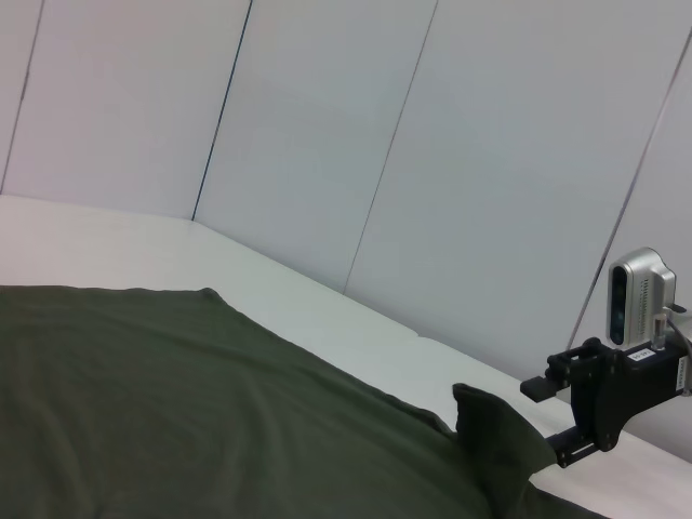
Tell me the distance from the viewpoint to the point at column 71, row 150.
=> 1.076 meters.
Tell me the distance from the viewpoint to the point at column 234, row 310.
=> 0.814 meters.
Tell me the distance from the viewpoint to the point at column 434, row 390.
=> 0.780 meters.
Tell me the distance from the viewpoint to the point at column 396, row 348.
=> 0.905 meters.
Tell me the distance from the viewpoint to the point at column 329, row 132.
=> 1.169 meters.
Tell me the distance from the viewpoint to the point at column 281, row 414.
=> 0.569 meters.
